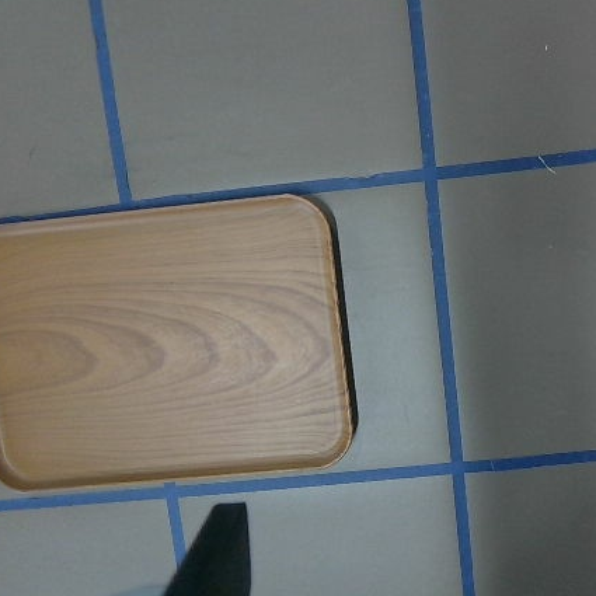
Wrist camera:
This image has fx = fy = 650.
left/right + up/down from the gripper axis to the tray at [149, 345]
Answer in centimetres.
left: 21.4 / down: 3.5
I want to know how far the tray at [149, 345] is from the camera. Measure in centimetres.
53.2
